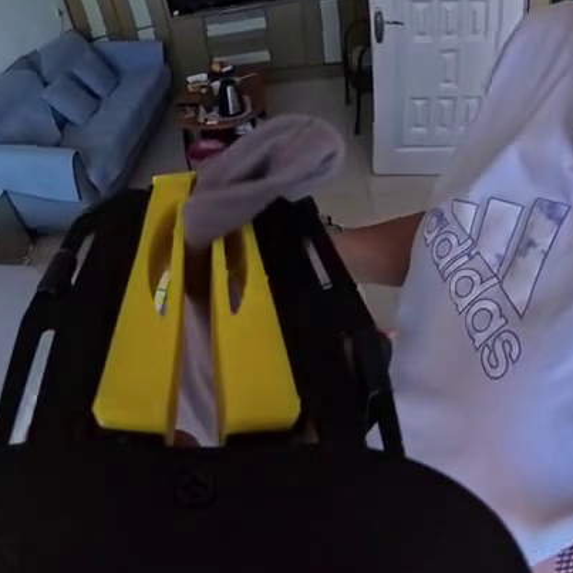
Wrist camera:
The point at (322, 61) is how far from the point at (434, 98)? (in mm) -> 2865 mm
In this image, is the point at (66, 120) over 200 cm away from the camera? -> yep
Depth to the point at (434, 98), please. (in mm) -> 3175 mm
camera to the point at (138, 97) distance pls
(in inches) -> 164.0 in
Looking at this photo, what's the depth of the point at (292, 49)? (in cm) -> 521.1 cm
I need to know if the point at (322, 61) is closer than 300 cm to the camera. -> nope
